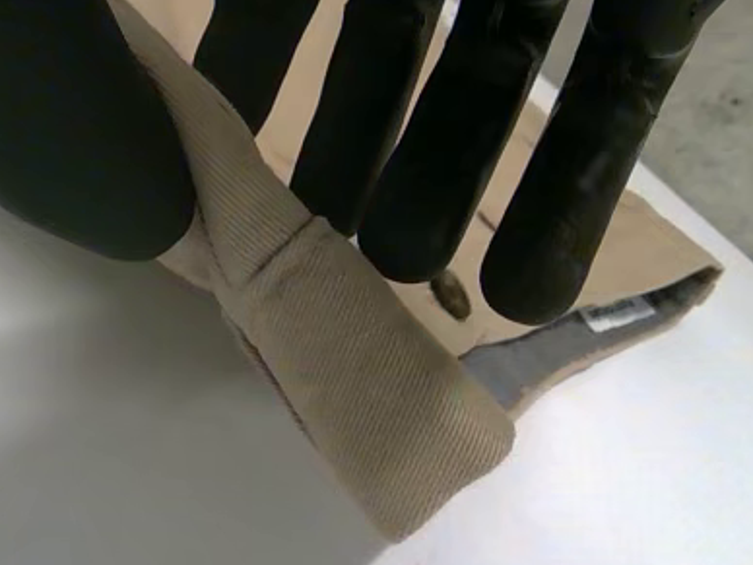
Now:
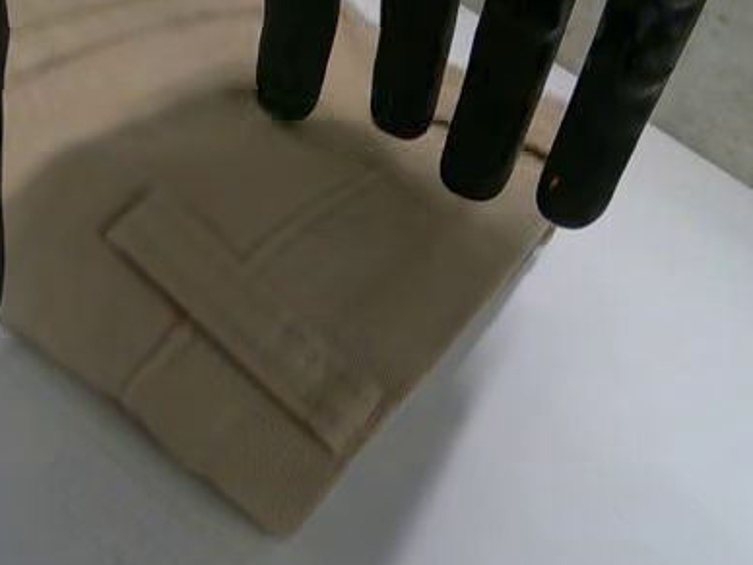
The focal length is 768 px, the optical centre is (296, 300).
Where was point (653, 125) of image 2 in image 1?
[743, 253]
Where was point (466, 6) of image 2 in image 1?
hidden
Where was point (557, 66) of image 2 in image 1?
[661, 183]
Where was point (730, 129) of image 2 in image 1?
out of view
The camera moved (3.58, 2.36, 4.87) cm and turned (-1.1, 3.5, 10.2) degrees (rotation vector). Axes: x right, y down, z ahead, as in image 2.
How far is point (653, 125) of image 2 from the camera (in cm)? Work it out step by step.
Match in image 1: (743, 253)
Lens distortion: small
Corrected for the turn = (743, 253) rotated by (1.1, -3.5, -10.2) degrees = (667, 168)
Parallax in y = 168 - 125 = 43 px
Pixels from centre = 168 - 300 = -132 px
Depth = (focal length × move down - pixels from centre × move ahead) / parallax = (768 × 2.36 - (-132) × 4.87) / 43 = (1812.48 - (-642.84)) / 43 = 2455.32 / 43 = 57.1 cm
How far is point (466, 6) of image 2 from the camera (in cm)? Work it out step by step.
Match in image 1: hidden, so can't triangulate
Depth by eye ≈ 59.8 cm
